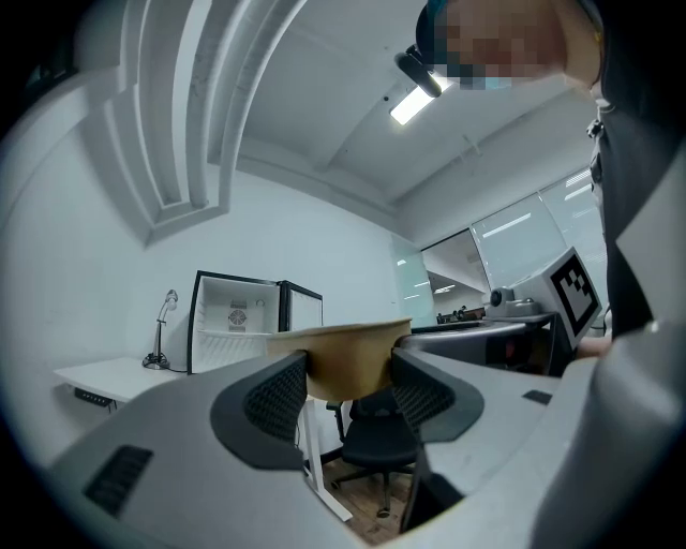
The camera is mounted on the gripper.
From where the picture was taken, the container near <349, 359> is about 8.3 cm away.
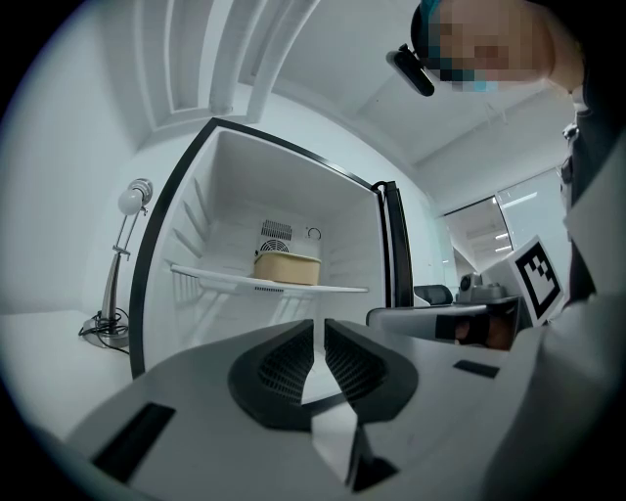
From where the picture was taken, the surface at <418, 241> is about 125.7 cm away.
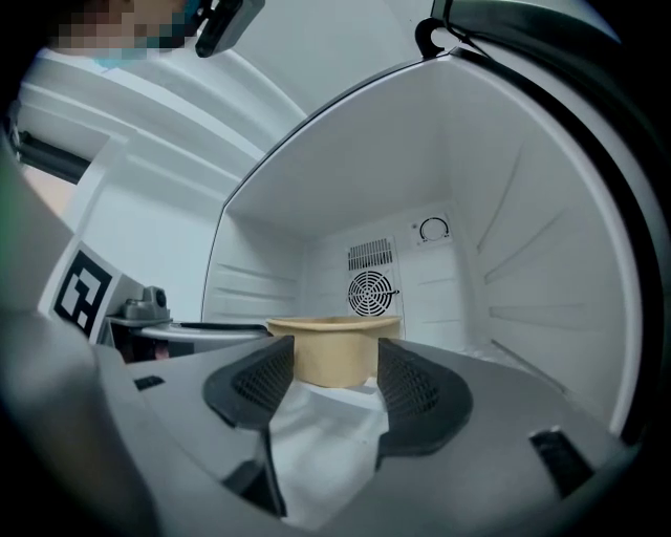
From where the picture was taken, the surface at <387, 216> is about 28.3 cm away.
